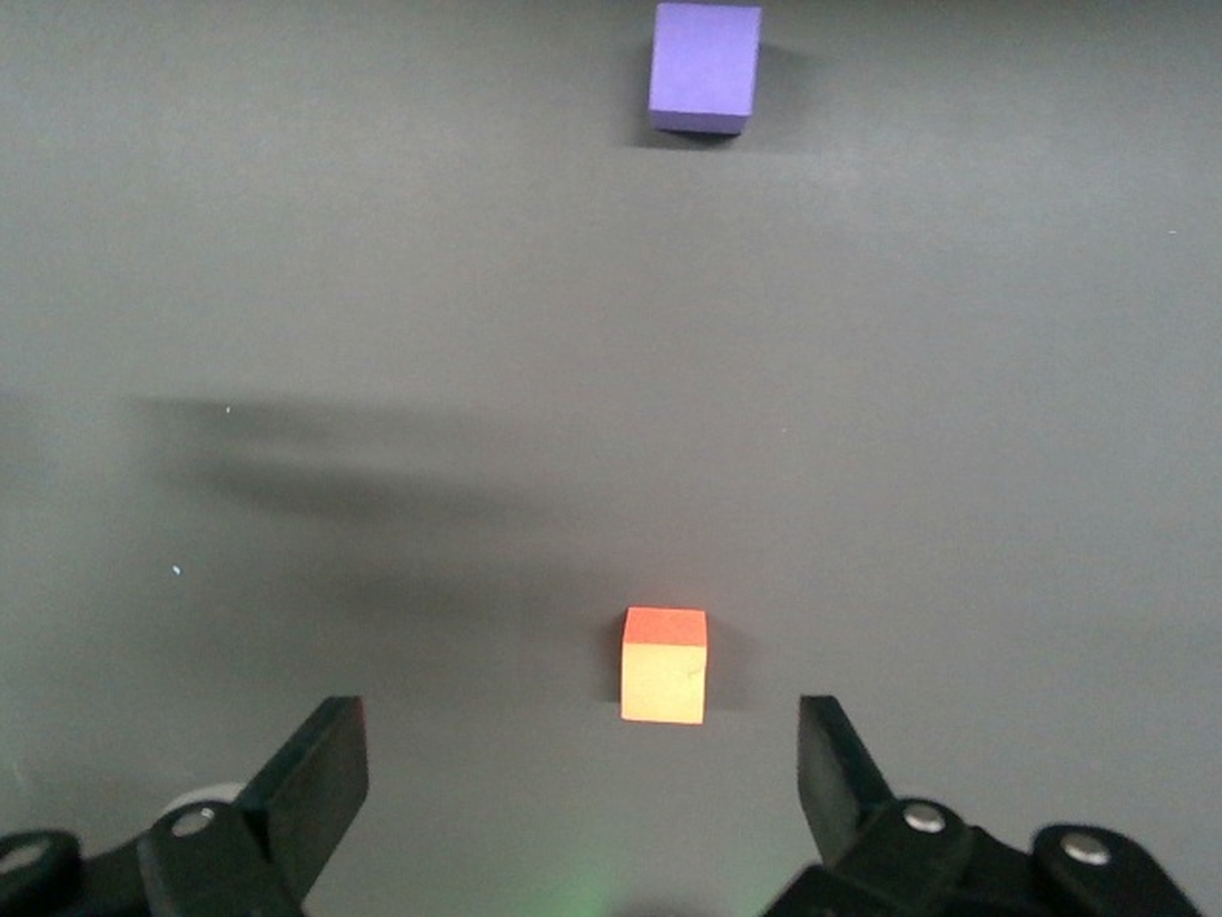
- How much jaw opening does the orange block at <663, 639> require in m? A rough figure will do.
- ~0.06 m
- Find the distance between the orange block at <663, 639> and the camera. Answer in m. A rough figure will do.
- ~0.55 m
